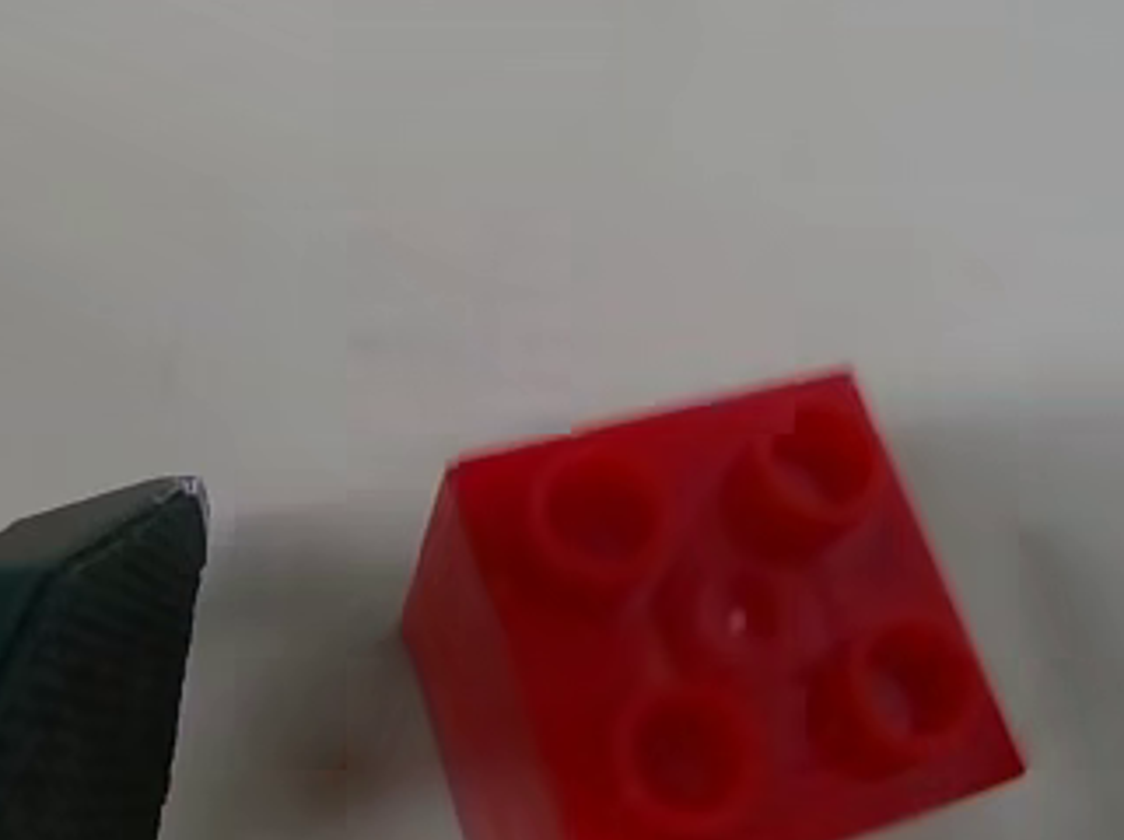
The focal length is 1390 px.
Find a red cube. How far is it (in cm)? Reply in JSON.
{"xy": [691, 642], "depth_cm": 9.1}
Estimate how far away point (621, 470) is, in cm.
9.4
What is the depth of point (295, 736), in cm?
11.0
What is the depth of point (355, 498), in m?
0.121
